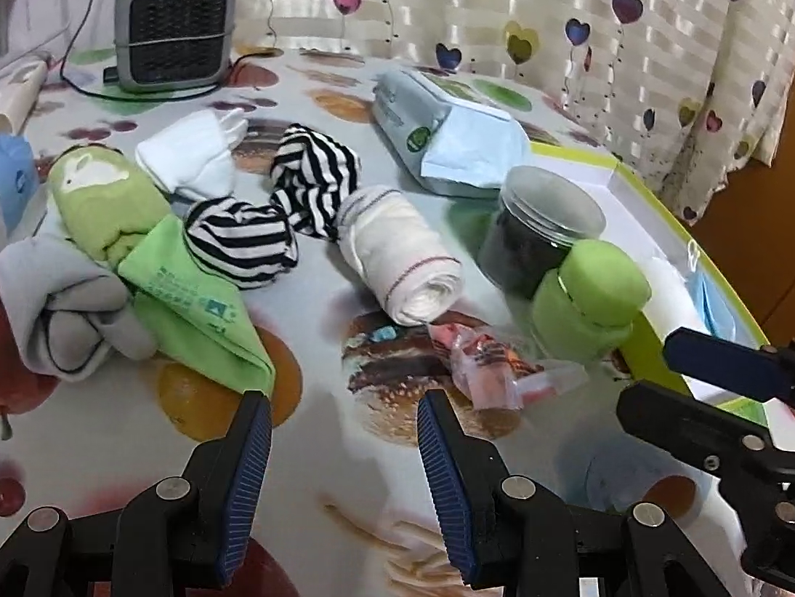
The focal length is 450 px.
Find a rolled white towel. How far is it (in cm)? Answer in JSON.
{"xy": [405, 259], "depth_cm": 20.9}
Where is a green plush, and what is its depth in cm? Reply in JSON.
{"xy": [103, 196], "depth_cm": 21.1}
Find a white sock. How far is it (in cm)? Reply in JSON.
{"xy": [197, 153], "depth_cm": 25.1}
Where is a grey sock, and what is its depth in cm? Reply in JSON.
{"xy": [66, 310], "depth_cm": 16.0}
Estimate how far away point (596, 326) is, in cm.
20.0
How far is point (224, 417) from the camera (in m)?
0.179
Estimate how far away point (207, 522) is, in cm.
7.1
